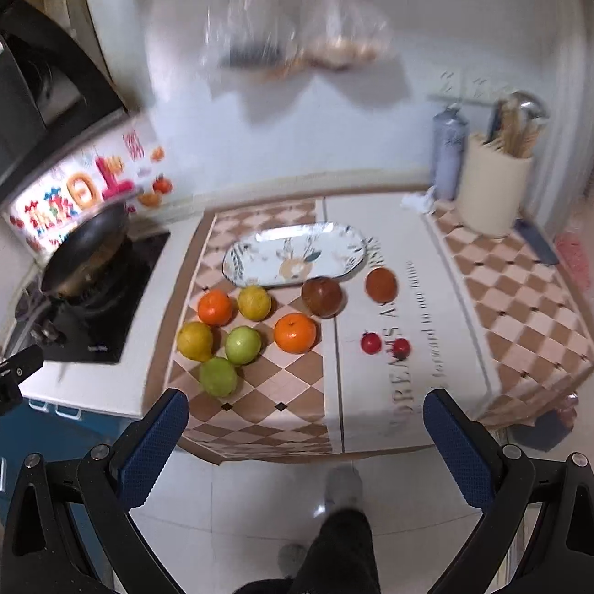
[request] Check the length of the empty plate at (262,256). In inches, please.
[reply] 10.9
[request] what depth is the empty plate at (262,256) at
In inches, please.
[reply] 21.9
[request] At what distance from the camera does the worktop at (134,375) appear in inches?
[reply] 17.4
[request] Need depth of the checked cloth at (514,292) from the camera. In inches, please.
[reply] 16.8
